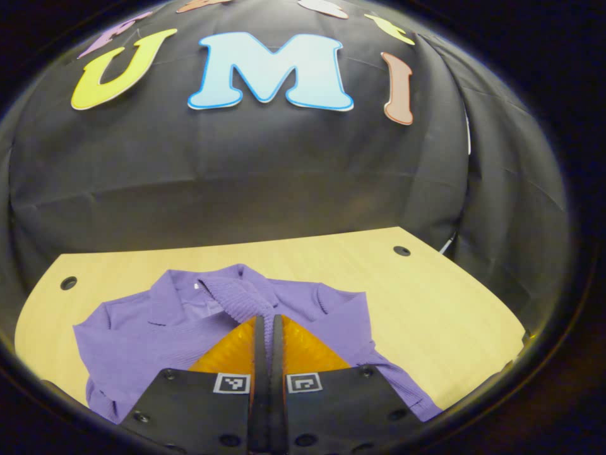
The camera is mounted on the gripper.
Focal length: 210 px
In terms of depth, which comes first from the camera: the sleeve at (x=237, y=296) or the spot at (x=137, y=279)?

the sleeve at (x=237, y=296)

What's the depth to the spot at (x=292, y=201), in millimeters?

519 mm

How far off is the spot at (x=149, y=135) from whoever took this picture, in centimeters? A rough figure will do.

31 cm

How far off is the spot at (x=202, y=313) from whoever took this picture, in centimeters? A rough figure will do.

27 cm

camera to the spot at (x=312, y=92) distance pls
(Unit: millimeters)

400 mm

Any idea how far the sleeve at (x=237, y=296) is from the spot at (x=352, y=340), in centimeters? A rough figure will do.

19 cm

